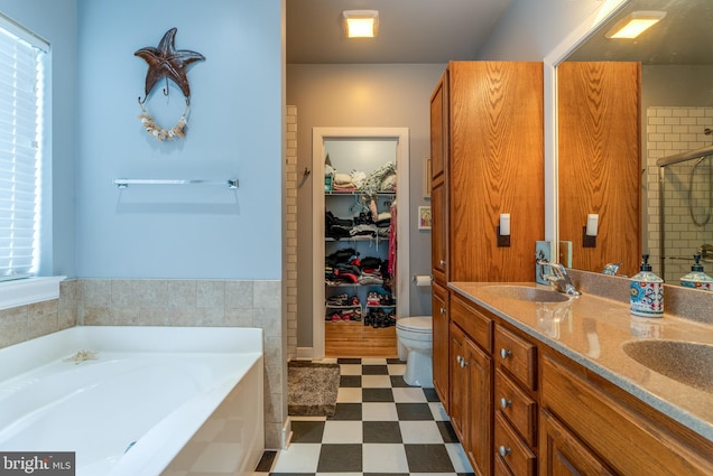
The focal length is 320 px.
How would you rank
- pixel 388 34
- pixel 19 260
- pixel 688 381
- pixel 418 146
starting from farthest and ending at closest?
pixel 418 146 → pixel 388 34 → pixel 19 260 → pixel 688 381

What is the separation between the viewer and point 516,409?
1.04 metres

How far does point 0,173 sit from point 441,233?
2.18m

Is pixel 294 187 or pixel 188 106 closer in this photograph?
pixel 188 106

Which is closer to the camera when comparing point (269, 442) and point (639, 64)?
point (639, 64)

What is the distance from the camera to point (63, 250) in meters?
1.67

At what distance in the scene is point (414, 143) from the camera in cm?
284

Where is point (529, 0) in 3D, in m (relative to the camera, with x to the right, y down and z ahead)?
(1.04, -1.43, 1.90)

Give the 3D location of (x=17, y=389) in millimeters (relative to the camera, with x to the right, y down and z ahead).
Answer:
(-1355, 605, 1266)

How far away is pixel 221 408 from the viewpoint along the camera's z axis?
1181 mm

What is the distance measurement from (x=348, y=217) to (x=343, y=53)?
179cm

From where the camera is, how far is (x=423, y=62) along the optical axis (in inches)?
111

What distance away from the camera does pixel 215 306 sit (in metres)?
1.70

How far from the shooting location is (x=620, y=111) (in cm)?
131

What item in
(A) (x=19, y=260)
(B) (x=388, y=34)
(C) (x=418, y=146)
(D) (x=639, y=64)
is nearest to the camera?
(D) (x=639, y=64)

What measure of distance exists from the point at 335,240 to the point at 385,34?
2.01 metres

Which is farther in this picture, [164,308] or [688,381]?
[164,308]

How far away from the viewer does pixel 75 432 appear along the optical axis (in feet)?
4.24

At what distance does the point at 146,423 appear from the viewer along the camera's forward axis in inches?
56.0

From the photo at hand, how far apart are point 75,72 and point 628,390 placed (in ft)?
8.55

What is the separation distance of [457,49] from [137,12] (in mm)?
2270

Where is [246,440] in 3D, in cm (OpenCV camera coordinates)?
(-50, 91, 142)

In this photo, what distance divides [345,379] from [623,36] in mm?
2540
